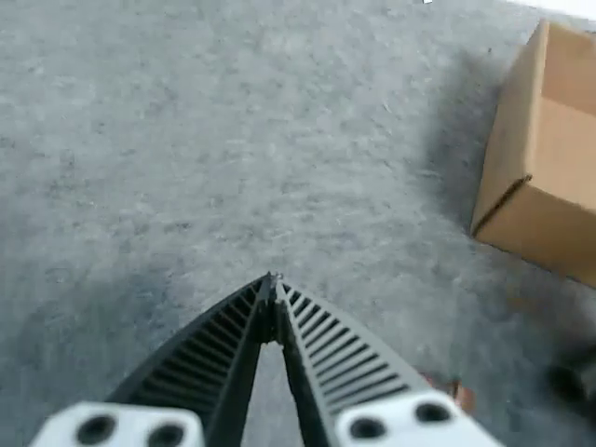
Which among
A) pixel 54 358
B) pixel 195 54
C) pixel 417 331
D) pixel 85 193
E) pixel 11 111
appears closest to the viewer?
pixel 54 358

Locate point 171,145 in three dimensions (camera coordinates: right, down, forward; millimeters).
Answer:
(-73, -46, 242)

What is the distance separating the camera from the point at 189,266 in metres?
0.201

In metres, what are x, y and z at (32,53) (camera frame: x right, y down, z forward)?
(-0.173, -0.111, 0.273)

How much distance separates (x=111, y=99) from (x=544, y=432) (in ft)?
0.933

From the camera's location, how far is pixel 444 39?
1.103 feet

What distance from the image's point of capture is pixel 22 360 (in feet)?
0.555

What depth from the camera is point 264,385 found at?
175 mm

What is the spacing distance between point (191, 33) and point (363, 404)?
296 mm

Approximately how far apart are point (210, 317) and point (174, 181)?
13.6 centimetres

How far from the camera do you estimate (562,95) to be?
0.977ft

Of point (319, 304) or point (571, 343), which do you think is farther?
point (571, 343)

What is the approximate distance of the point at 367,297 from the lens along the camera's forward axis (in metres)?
0.202

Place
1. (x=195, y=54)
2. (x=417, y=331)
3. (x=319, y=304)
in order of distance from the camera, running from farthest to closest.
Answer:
(x=195, y=54)
(x=417, y=331)
(x=319, y=304)

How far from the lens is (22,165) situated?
0.223m

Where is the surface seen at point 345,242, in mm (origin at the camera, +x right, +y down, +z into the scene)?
(24, 9, 218)

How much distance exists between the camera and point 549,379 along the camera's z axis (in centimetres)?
19.0

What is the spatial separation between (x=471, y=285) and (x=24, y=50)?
309mm

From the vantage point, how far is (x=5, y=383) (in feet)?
0.537

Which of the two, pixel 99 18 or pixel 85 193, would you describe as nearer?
pixel 85 193

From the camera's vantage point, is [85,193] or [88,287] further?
[85,193]

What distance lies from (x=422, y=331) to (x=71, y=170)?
19.7 cm

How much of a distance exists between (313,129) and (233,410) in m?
0.199
